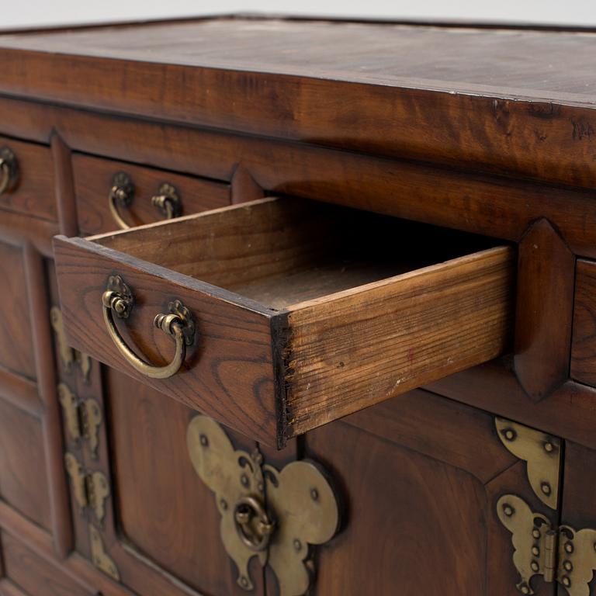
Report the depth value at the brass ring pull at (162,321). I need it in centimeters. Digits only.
85.5
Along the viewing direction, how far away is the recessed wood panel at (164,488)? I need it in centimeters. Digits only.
121.0
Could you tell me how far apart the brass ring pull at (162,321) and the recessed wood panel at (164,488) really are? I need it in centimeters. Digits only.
38.1
